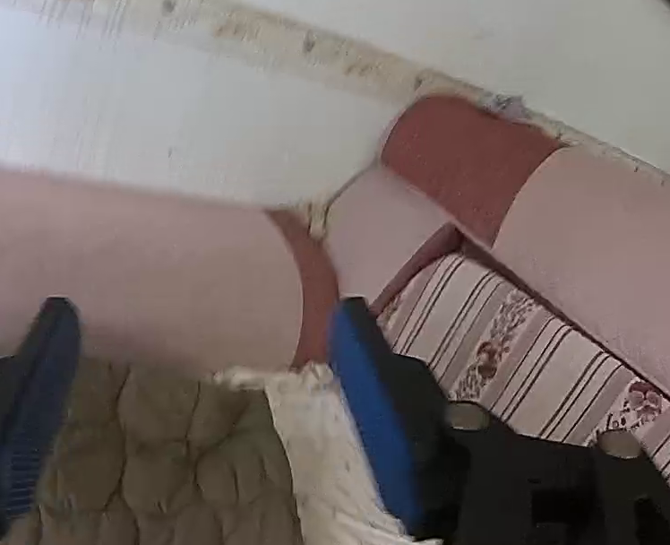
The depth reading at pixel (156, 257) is 858 millimetres.
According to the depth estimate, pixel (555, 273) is 812 millimetres from the camera.
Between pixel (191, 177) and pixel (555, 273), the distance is 713 millimetres.
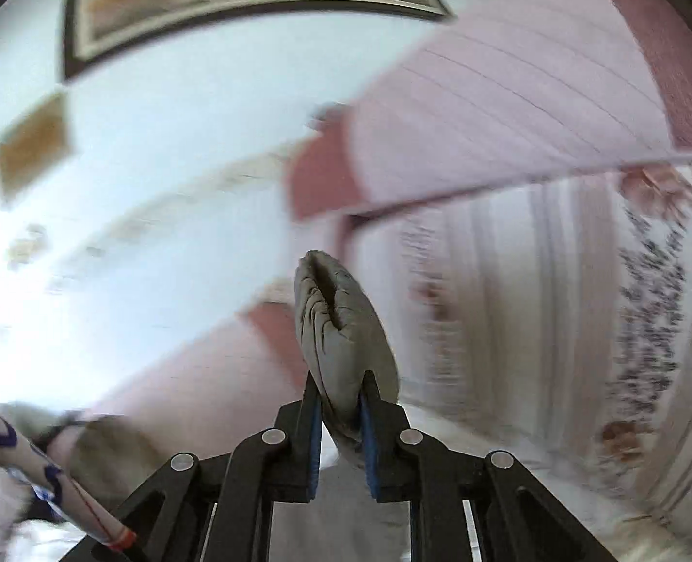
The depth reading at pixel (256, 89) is 779 millimetres.
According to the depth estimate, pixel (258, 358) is 570 millimetres from the camera.
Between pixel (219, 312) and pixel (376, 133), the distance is 624 millimetres.
